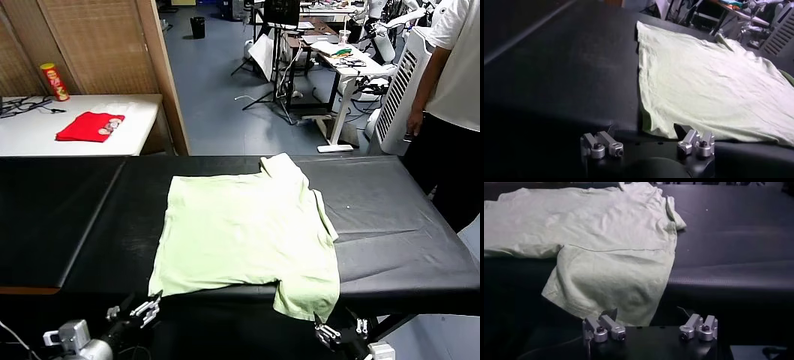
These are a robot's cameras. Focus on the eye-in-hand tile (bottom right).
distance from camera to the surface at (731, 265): 262 millimeters
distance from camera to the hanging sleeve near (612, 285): 240 millimeters
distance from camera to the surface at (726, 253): 289 millimeters
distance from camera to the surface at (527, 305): 272 millimeters
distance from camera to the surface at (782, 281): 232 millimeters
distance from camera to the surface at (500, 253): 273 millimeters
